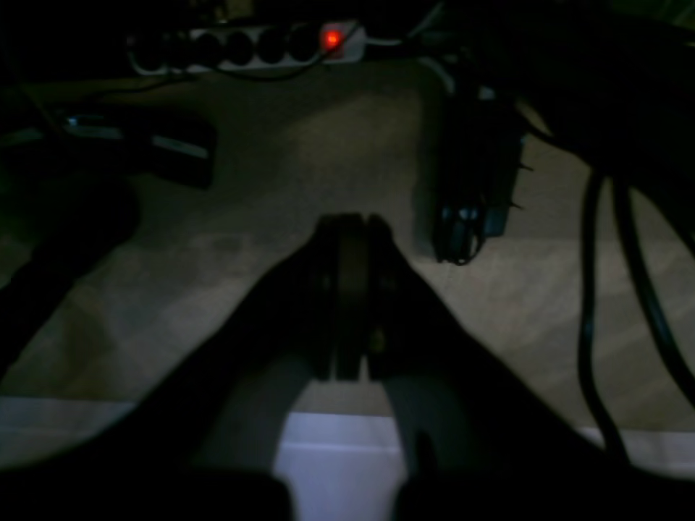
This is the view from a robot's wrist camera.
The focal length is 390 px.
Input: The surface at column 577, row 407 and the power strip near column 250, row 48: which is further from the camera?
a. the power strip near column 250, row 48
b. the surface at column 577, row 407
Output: b
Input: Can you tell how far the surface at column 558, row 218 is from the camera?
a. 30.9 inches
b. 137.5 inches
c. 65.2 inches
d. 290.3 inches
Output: a
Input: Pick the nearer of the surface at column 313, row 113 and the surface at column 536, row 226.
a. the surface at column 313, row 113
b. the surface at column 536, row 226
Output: a
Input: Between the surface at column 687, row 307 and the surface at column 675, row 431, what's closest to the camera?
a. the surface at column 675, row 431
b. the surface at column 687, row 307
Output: b
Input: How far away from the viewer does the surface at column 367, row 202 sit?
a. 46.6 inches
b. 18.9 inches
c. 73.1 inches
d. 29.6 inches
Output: d
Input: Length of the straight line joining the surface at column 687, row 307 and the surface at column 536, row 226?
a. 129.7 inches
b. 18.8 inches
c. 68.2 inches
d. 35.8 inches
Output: b
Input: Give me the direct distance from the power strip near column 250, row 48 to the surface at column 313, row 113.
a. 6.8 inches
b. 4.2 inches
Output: a
